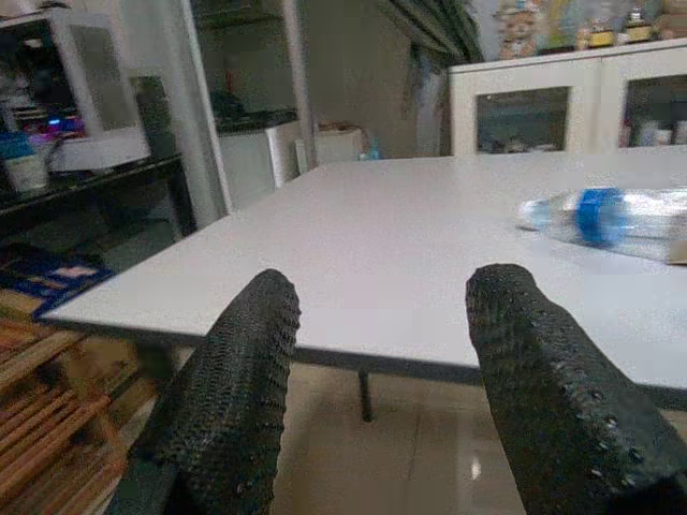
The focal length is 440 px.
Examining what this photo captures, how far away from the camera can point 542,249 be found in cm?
42.9

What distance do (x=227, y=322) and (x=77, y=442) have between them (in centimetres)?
121.2

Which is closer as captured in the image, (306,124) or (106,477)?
(106,477)

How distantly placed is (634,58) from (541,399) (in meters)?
1.284

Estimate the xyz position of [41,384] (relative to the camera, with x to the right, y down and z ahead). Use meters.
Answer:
(-0.676, 0.282, 0.952)

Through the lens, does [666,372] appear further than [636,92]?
No

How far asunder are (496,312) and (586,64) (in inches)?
48.59

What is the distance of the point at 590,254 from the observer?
405mm

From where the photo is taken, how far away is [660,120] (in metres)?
1.123

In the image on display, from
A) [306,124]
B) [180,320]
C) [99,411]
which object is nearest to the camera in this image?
[180,320]

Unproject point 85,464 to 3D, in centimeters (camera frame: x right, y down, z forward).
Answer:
(-61.1, 48.3, 100.5)

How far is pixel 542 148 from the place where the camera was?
1197 mm

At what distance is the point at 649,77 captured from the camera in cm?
105.3

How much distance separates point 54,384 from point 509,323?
1137mm

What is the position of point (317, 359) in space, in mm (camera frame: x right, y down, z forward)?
(-22, 77, 326)

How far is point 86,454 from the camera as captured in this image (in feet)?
3.322

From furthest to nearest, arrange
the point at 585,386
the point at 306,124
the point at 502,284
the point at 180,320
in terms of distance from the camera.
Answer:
1. the point at 306,124
2. the point at 180,320
3. the point at 502,284
4. the point at 585,386

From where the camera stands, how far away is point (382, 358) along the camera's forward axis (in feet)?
0.990

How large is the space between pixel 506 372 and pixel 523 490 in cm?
2.0

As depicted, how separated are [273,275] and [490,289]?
47 mm

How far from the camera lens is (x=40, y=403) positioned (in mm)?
920

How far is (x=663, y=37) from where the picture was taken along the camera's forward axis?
121.9 centimetres

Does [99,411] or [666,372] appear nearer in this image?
[666,372]
